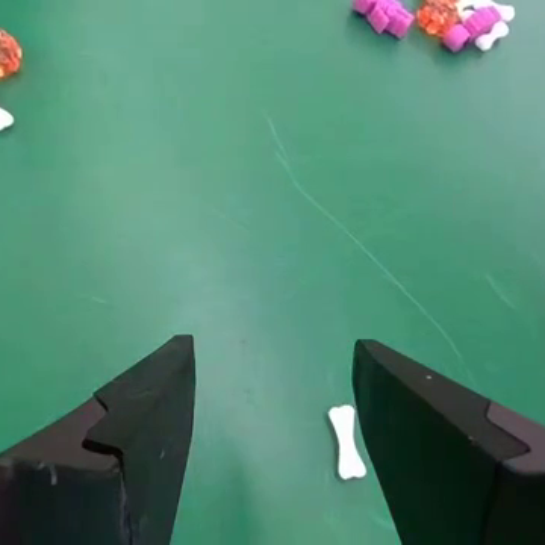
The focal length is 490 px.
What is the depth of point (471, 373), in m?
0.197
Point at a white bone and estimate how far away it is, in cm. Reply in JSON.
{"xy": [348, 444], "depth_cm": 17.5}
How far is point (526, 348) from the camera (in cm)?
20.6
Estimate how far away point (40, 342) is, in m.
0.173
